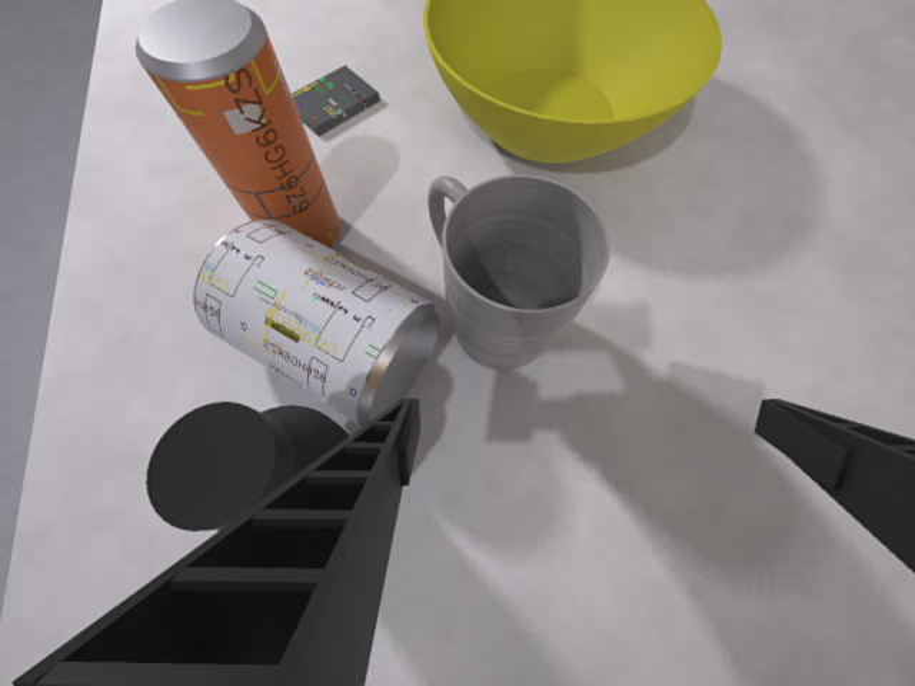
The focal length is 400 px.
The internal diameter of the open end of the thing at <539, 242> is 7.0 cm.
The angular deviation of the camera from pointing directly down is 23°.
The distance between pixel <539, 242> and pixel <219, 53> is 16.7 cm.
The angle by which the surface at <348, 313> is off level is 0°.
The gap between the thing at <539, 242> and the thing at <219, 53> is 6.7 cm.
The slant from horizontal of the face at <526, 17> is 54°.
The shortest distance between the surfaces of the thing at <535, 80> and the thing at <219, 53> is 9.8 cm.
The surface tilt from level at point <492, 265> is 83°.
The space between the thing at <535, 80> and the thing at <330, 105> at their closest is 6.4 cm.
